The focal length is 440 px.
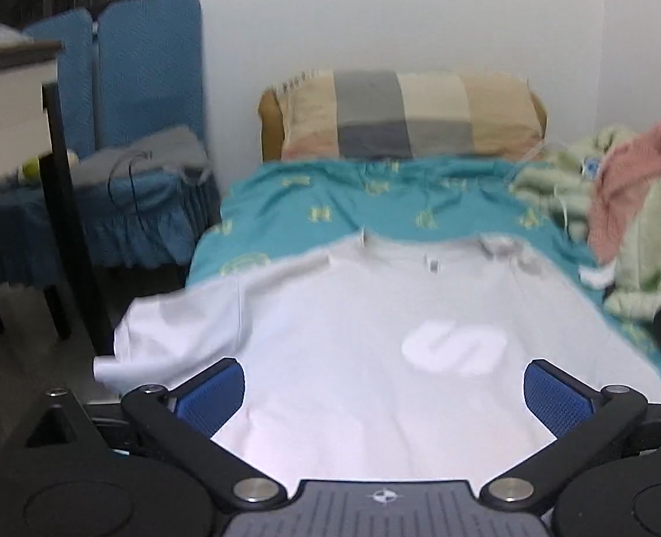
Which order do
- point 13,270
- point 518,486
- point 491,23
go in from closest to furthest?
point 518,486, point 13,270, point 491,23

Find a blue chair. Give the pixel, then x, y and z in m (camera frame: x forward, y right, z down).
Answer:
(136, 98), at (1.228, -0.639, -0.537)

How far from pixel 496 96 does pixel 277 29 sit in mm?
691

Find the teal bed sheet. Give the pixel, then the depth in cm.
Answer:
[323,197], 82.5 cm

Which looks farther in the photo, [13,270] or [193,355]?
[13,270]

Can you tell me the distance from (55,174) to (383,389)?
2.321 ft

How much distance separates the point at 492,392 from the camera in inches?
13.65

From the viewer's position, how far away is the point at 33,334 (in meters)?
1.137

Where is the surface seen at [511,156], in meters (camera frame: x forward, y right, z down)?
(1.010, 0.456, -0.286)

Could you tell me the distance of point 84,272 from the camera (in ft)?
2.629

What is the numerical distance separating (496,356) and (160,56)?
1.310 metres

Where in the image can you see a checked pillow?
[411,115]

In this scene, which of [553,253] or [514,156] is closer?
[553,253]

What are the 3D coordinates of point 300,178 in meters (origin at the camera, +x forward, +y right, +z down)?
(0.931, -0.068, -0.194)

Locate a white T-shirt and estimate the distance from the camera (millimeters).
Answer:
[358,319], 468 millimeters

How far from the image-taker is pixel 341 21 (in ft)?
3.868

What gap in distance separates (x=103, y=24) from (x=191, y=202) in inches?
28.79

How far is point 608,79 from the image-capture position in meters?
1.157

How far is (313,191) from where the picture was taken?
0.861 m

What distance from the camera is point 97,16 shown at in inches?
44.89

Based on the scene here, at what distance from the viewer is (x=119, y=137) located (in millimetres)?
1269
